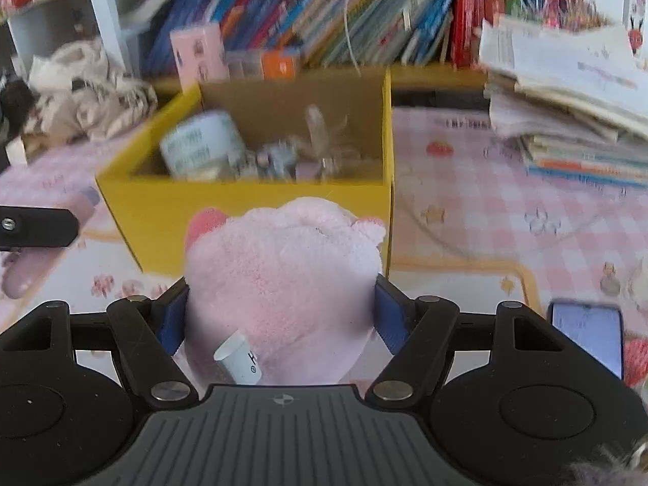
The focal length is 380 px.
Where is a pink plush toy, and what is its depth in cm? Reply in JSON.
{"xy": [284, 269], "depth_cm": 10.3}
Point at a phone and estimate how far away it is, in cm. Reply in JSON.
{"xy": [588, 335], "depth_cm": 21.0}
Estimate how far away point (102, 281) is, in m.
0.363
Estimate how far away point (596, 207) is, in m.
0.331
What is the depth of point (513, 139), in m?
0.465
